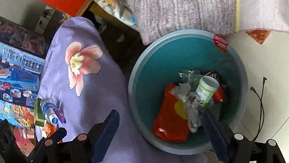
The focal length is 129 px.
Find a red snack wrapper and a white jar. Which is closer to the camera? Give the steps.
Red snack wrapper: at (169, 121), depth ~ 27.2 cm
White jar: at (206, 91), depth ~ 30.7 cm
Depths: 27.2 < 30.7
Answer: red snack wrapper
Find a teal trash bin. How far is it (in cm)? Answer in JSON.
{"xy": [141, 76], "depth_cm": 29.1}
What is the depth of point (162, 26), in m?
0.25
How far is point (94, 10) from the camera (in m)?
0.43
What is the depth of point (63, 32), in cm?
35.1
